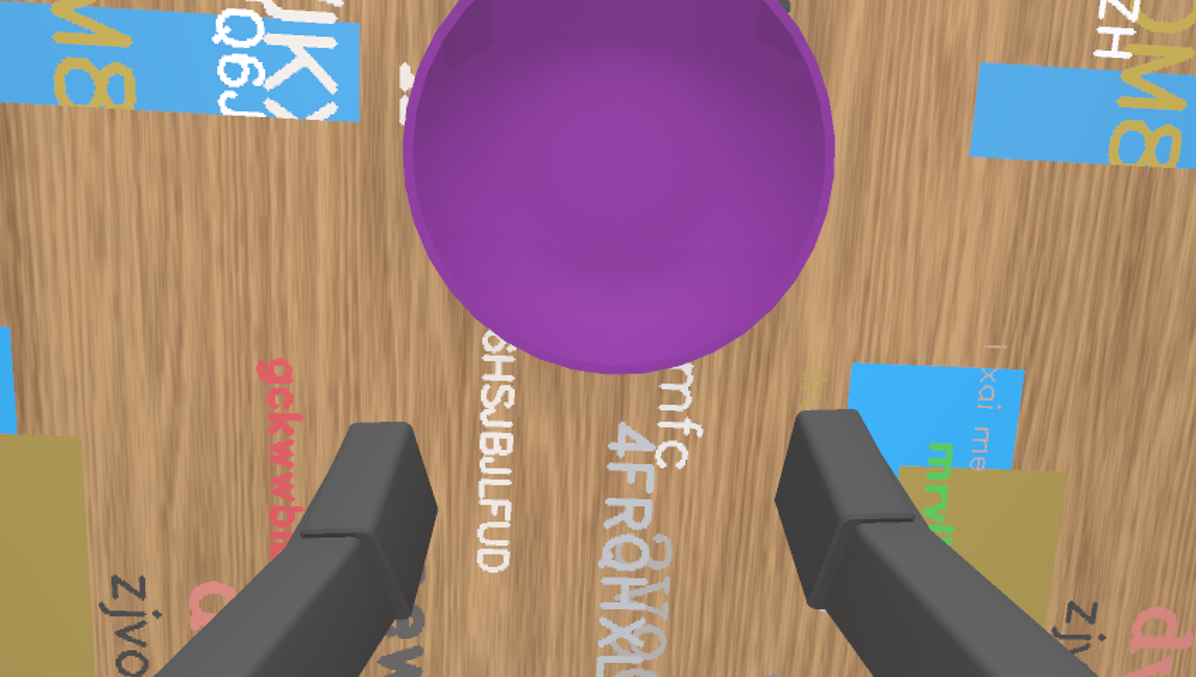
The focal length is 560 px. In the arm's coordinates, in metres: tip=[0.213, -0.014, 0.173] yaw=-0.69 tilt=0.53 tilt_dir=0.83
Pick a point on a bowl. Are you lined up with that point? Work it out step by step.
Bowl: at (618, 172)
Going straight down, the gripper lands at: (593, 374)
Error right in the picture ~ 0.011 m
Error up in the picture ~ 0.070 m
Picture right, in the arm's axes = (cos(yaw), sin(yaw)) = (cos(-0.69), sin(-0.69)) = (0.771, -0.637)
Picture up, in the arm's axes = (-sin(yaw), cos(yaw)) = (0.637, 0.771)
Move = error right * picture right + error up * picture up = 0.011 * (0.771, -0.637) + 0.070 * (0.637, 0.771) = (0.053, 0.047) m
Target = tip + move = (0.213, -0.014) + (0.053, 0.047) = (0.266, 0.033) m
Length of the move = sqrt(0.053**2 + 0.047**2) = 0.071 m
Lined up (within 0.02 m)? 0.071 >= 0.02, so no
